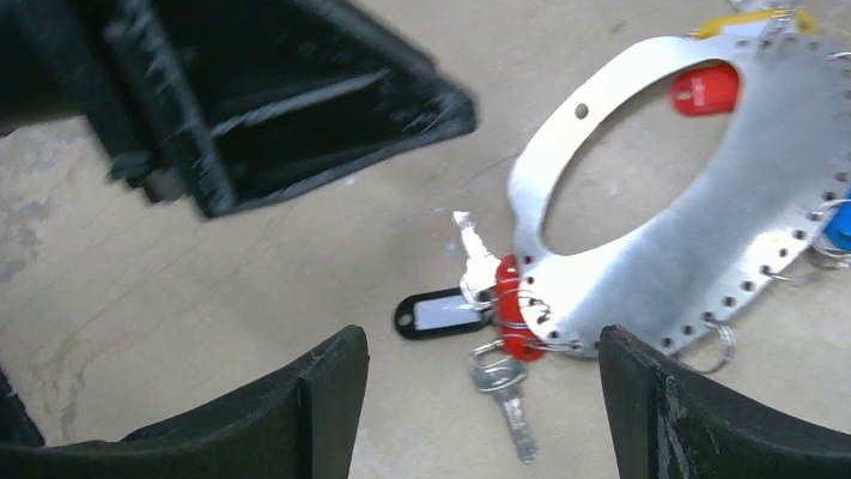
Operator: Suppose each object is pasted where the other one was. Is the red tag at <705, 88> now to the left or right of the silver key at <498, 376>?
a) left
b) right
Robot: a)
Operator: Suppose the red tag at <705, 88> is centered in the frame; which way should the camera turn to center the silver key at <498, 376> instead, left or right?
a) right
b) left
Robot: b)
